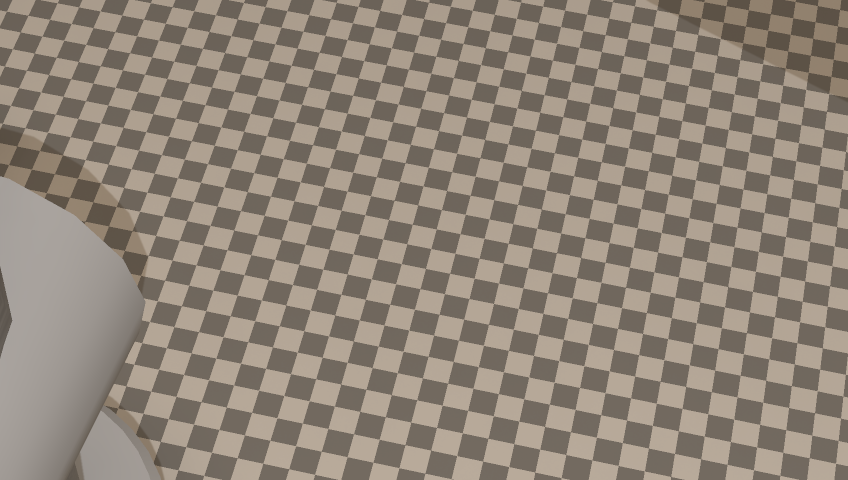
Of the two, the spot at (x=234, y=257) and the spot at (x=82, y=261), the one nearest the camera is the spot at (x=82, y=261).
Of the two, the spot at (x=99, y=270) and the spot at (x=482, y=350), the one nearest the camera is the spot at (x=99, y=270).
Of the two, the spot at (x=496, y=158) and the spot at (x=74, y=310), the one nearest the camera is the spot at (x=74, y=310).
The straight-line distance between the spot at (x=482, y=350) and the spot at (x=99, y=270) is 22cm.
